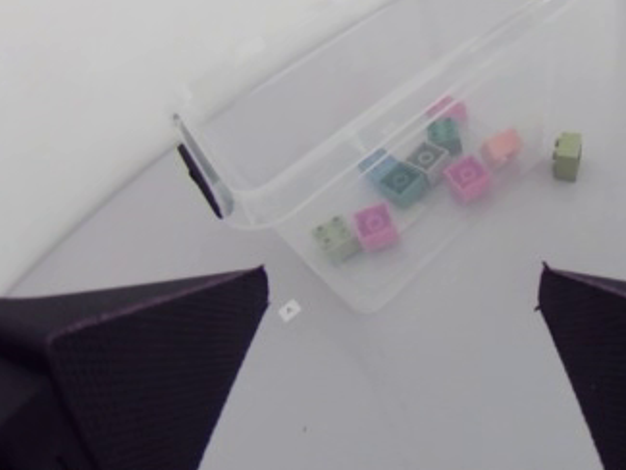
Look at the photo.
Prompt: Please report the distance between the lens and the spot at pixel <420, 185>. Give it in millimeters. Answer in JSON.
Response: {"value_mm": 279}

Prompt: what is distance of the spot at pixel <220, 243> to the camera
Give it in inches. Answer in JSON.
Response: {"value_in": 18.4}

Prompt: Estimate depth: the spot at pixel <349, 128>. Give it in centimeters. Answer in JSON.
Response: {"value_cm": 20.9}

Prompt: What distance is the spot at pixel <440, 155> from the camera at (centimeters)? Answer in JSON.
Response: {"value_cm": 26.8}

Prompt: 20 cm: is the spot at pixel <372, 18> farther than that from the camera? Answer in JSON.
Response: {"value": true}

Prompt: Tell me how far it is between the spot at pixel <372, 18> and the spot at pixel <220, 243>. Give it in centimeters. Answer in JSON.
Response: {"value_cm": 27.8}

